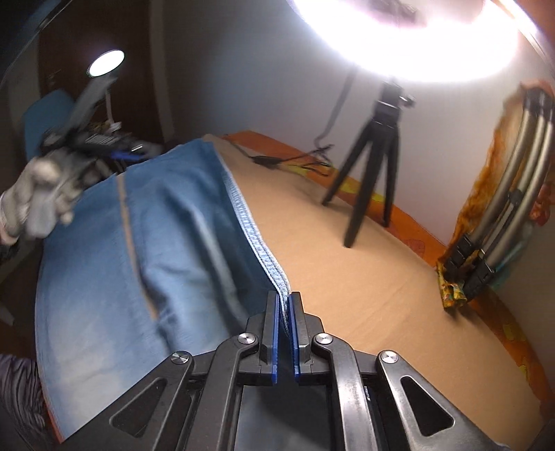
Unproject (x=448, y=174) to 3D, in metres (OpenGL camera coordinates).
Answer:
(0.227, 0.086, -0.207)

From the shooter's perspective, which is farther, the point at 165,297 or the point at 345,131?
the point at 345,131

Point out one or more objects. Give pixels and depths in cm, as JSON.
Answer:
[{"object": "tan bed sheet", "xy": [364, 278], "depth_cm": 22.0}]

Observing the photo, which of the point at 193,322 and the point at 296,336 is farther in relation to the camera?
the point at 193,322

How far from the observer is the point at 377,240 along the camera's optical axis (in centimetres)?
25.9

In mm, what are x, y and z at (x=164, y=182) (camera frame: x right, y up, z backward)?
(-181, 89, -295)

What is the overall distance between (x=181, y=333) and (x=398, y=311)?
0.216 m

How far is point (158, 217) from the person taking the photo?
25.4cm

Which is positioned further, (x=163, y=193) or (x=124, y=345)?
(x=163, y=193)

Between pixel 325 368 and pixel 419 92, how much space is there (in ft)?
1.019

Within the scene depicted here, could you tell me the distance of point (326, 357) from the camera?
0.223 ft

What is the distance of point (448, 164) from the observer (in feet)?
0.660

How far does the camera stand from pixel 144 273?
199 millimetres

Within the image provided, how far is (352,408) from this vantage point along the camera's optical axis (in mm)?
41

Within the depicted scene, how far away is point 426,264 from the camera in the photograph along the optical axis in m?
0.236

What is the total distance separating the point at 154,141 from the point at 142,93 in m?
0.425

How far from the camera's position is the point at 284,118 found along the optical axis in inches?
16.19

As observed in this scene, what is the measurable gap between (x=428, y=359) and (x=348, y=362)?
0.184 meters
